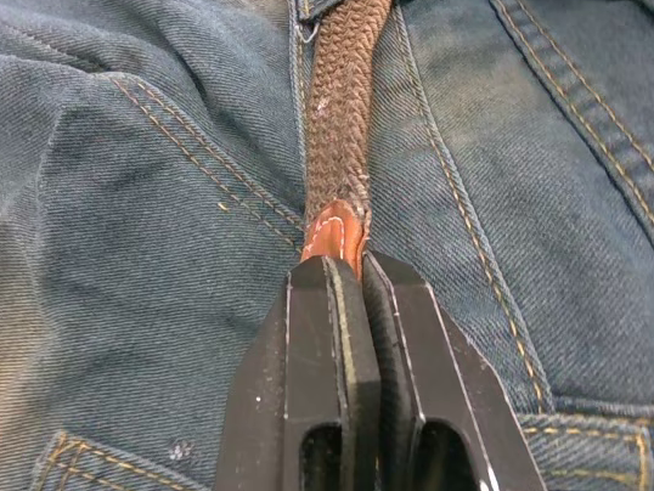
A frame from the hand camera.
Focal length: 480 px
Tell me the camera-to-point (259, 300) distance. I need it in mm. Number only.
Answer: 115
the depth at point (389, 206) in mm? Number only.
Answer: 115
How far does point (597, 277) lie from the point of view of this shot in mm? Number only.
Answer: 95
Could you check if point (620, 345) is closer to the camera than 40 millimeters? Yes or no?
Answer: no
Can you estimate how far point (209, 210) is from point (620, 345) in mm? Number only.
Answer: 94
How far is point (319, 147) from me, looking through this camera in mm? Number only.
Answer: 111
